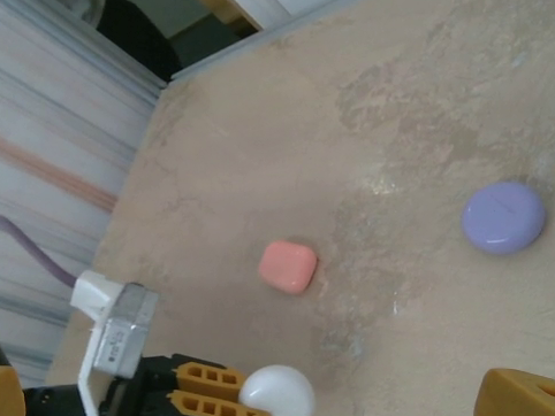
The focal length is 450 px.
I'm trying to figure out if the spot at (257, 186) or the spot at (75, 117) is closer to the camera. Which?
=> The spot at (257, 186).
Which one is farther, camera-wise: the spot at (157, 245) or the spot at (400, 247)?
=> The spot at (157, 245).
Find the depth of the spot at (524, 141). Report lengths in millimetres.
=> 337 mm.
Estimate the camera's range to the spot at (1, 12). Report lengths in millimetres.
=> 721 mm.
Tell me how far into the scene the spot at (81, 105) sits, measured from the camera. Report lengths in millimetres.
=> 812 mm.
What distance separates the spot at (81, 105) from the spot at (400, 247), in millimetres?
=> 676 mm.
